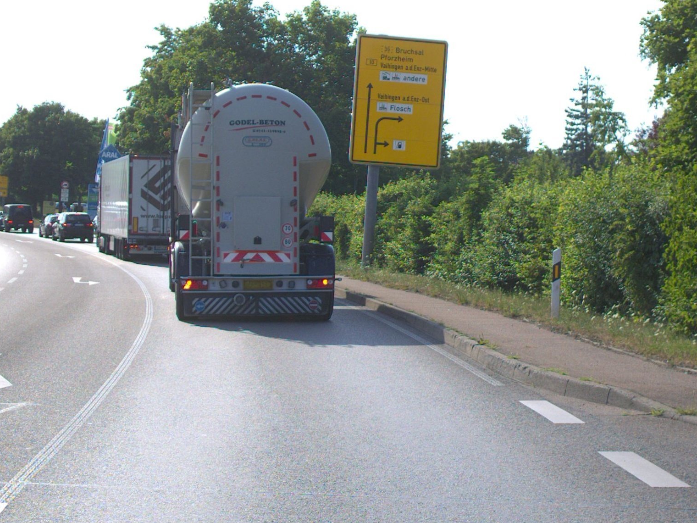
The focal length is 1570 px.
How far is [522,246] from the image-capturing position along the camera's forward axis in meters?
30.3

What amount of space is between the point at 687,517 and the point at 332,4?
68412mm

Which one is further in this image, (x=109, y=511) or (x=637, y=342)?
(x=637, y=342)

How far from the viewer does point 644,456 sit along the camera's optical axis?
432 inches

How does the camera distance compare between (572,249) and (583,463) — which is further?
(572,249)

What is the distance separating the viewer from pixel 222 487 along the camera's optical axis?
369 inches

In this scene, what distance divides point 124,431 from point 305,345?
8.36m

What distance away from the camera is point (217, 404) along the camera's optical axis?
13.7 meters

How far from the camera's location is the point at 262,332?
2284 cm

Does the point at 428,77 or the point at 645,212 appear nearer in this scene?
the point at 645,212

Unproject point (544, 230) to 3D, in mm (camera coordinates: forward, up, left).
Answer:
(29379, 582, -3660)

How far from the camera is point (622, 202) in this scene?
23.1 metres

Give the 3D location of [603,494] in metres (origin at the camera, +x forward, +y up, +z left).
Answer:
(9.35, -1.38, -1.51)

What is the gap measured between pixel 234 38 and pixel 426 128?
36.4m

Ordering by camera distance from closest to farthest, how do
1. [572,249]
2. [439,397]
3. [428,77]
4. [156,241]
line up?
[439,397], [572,249], [428,77], [156,241]

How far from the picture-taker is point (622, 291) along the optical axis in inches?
923

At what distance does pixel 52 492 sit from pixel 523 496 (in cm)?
275

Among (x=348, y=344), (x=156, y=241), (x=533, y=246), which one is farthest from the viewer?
(x=156, y=241)

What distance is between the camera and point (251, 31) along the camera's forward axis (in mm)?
77867

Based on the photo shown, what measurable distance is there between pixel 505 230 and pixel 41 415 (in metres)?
20.7

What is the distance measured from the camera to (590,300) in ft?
78.6

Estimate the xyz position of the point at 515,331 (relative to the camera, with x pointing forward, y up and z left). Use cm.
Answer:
(2154, -95, -229)

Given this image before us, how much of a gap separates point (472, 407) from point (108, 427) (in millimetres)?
3346
